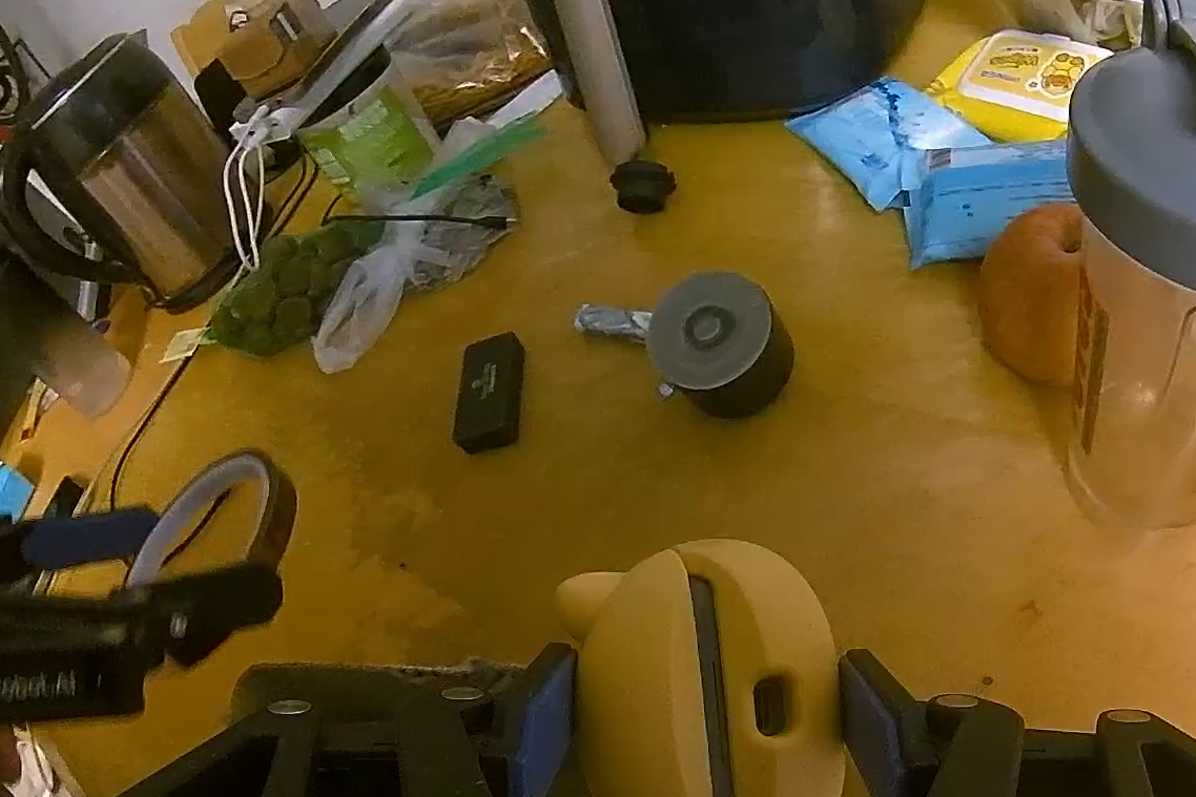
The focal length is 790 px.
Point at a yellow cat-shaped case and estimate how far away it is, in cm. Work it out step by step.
Pixel: (712, 692)
Endpoints: (576, 720), (837, 701)
Size in the image = √((837 - 576)² + (720 - 701)²) = 262 px
Actual size ≈ 4.3 cm
Depth = focal length × actual size / size in the image = 790 × 4.3 / 262 = 13.0 cm
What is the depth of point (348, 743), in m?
0.086
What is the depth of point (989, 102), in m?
0.397
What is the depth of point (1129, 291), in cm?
18.4
